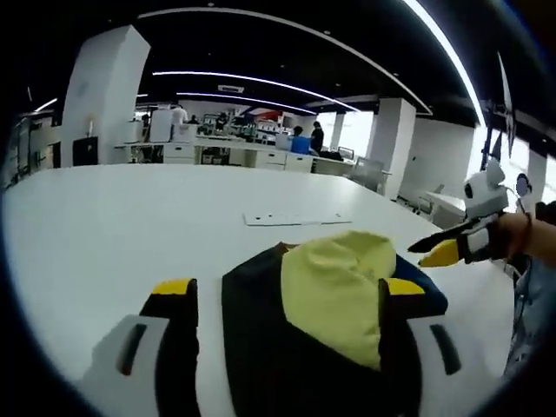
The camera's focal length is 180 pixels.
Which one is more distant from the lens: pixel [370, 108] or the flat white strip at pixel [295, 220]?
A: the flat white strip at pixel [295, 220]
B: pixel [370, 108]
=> B: pixel [370, 108]
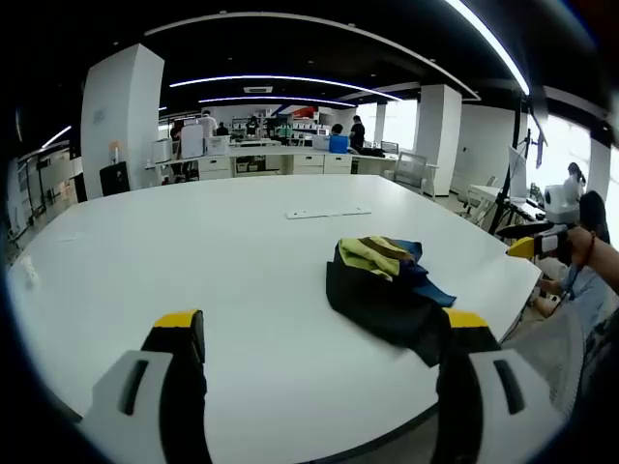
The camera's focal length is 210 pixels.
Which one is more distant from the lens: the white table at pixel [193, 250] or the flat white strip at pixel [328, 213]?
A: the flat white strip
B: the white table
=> A: the flat white strip
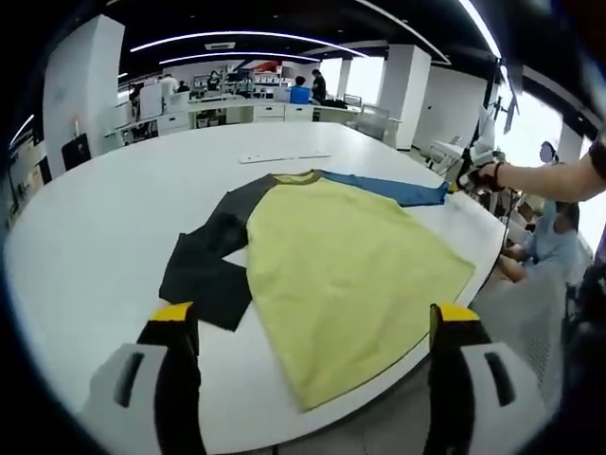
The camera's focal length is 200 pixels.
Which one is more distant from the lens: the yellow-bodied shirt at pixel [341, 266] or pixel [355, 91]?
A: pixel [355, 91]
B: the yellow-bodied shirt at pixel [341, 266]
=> A: pixel [355, 91]
